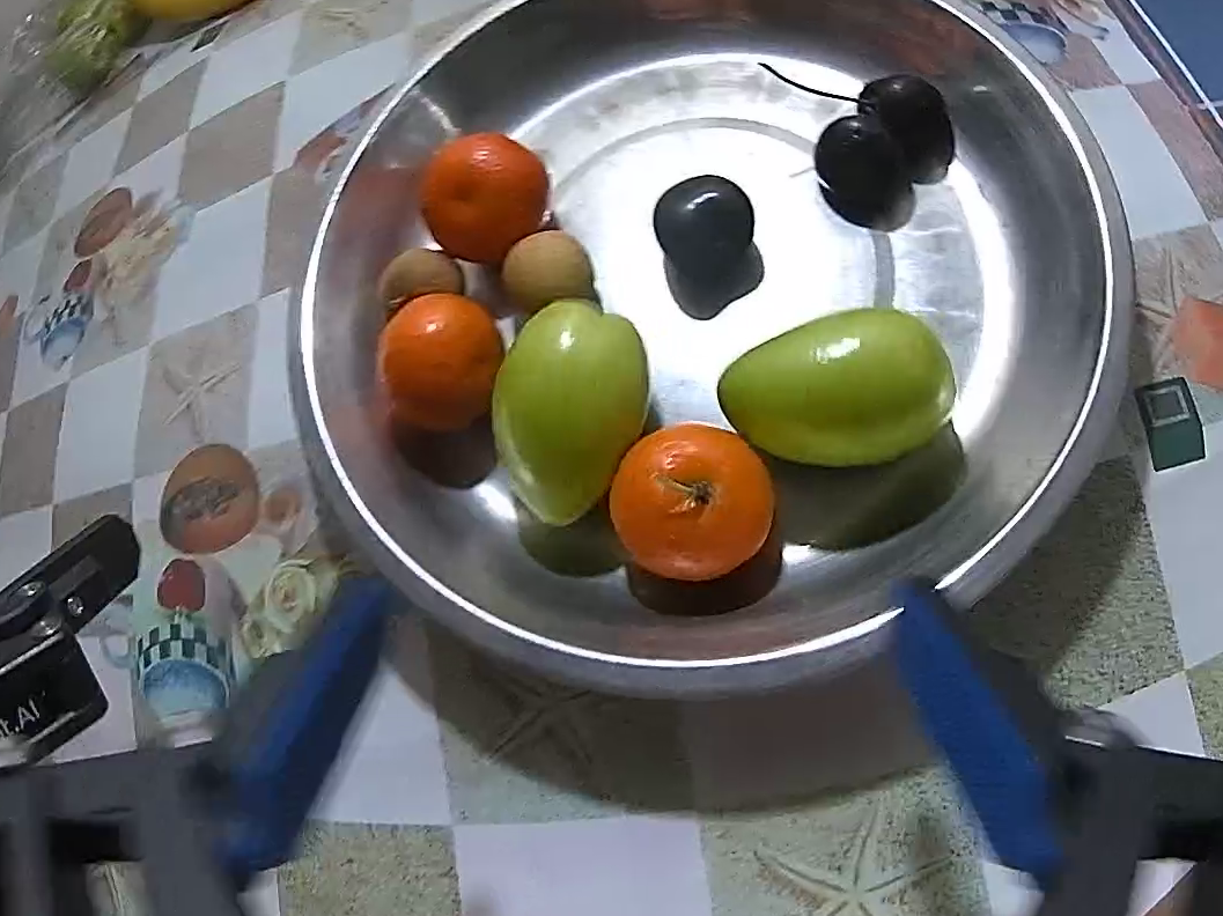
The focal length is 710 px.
<question>Could you tell me the width of the green fruit seen at <853, 388>? Give it in millimeters. Use a full sentence.</question>
<answer>The real width of the green fruit seen at <853, 388> is roughly 36 millimetres.</answer>
<question>What gripper opening do I need for the orange seen at <692, 497>? Give it in millimeters. Use a full sentence.</question>
<answer>A gripper closing on the orange seen at <692, 497> needs an opening of about 37 millimetres.</answer>
<question>Estimate the physical length of the green fruit seen at <853, 388> from the picture. Give it in millimeters. Use a full sentence.</question>
<answer>At full length, the green fruit seen at <853, 388> measures close to 52 millimetres.</answer>
<question>Calculate the distance from the steel bowl seen at <627, 69> to the green fruit seen at <853, 388>. Give it in millimeters. Reply in plain English.</question>
<answer>Straight-line distance, the steel bowl seen at <627, 69> to the green fruit seen at <853, 388>: 151 millimetres.</answer>
